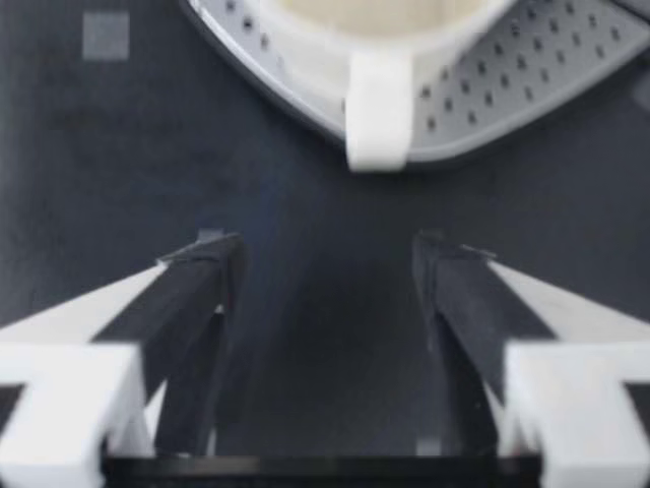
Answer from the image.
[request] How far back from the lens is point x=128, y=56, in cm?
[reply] ~26.0 cm
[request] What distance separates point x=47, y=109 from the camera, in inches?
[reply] ~10.3 in
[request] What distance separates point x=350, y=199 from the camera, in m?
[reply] ~0.259 m
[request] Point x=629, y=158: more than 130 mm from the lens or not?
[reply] yes
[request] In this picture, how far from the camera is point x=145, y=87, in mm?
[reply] ~260 mm
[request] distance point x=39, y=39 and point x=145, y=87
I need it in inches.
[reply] ~1.9 in
